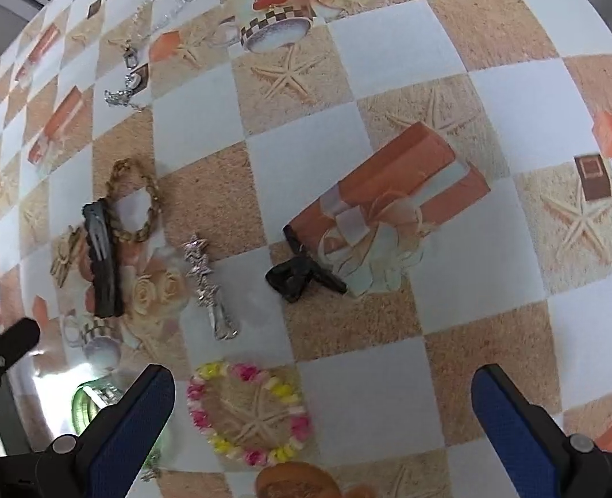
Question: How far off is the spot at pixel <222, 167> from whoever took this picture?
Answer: 7.9 inches

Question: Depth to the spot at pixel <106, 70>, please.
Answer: 9.8 inches

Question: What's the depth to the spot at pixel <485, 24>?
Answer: 6.4 inches

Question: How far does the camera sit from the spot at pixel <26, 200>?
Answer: 10.6 inches

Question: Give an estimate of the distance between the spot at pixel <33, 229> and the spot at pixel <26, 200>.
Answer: 1.5 inches

